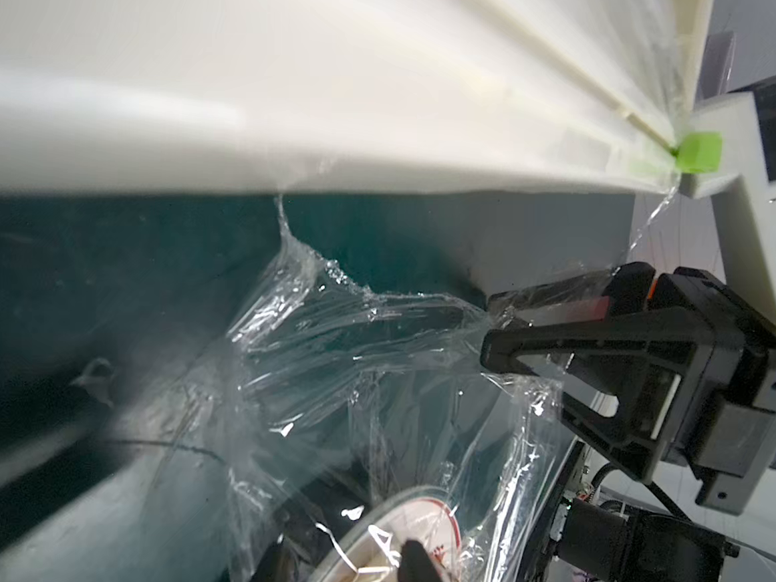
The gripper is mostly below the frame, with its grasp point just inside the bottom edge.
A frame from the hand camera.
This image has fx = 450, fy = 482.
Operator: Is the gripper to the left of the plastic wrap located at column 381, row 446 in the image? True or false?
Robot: True
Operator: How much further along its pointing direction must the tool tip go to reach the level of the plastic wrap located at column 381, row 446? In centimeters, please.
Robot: Roughly 7.8 cm.
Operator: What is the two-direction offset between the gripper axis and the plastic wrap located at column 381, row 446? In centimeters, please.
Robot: Right 1.4 cm, down 3.7 cm.
